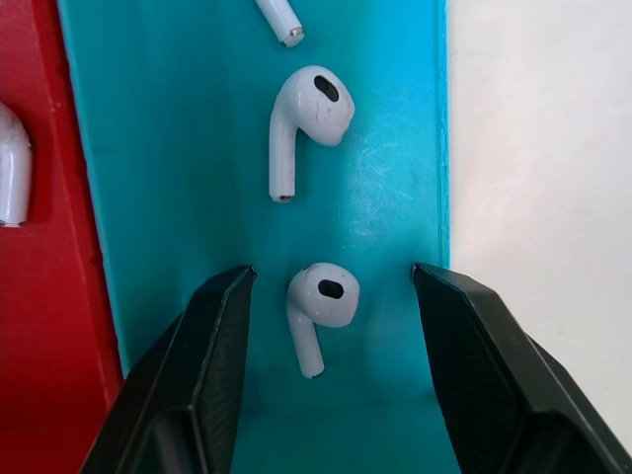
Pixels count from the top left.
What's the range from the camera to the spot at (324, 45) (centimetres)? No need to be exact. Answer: Estimated at 9 centimeters.
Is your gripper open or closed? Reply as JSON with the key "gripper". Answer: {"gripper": "open"}
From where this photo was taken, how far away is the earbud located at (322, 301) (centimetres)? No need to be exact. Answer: Roughly 10 centimeters from the viewpoint.
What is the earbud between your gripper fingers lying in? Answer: A blue-green tray
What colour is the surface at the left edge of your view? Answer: Red
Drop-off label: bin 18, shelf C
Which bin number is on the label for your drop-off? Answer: The label says bin 18.
